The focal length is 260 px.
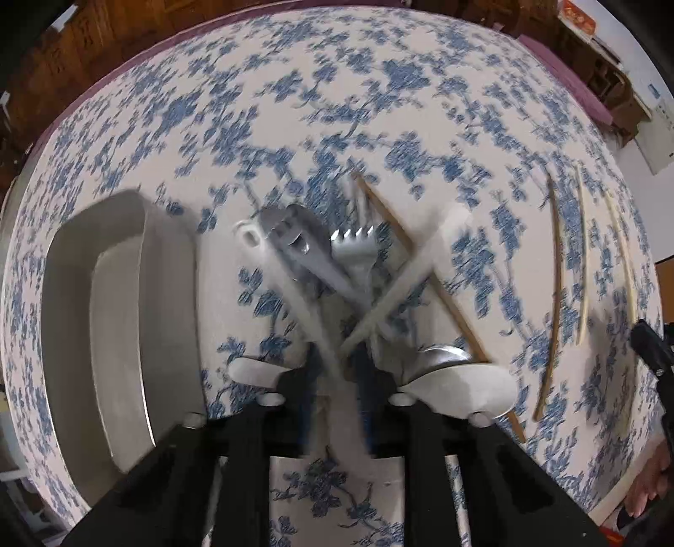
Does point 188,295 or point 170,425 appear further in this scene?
point 188,295

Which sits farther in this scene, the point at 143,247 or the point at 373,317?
the point at 373,317

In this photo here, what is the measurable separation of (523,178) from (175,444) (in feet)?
0.88

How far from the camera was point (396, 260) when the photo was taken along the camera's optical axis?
0.482 feet

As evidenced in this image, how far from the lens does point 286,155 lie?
0.16 metres

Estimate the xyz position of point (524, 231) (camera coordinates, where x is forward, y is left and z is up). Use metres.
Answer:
(0.151, -0.138, 0.041)

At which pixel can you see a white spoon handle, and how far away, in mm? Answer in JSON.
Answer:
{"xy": [311, 311], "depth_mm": 137}

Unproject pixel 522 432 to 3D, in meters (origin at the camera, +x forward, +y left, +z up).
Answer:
(0.123, -0.128, -0.100)

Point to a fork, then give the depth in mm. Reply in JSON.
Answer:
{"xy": [358, 252], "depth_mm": 141}

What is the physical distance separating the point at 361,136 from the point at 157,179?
168mm

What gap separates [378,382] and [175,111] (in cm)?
29.7

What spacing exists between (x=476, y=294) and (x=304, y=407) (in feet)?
0.40

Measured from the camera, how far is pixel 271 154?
0.535 ft

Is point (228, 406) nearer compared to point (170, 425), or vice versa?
point (170, 425)

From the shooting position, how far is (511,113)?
17.9 cm

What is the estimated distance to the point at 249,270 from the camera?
146 mm

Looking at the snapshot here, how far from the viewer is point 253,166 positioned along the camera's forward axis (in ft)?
0.53

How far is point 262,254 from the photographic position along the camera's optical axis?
0.14 meters

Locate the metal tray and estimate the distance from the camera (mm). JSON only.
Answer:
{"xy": [118, 319], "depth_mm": 138}

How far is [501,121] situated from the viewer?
17.5 centimetres
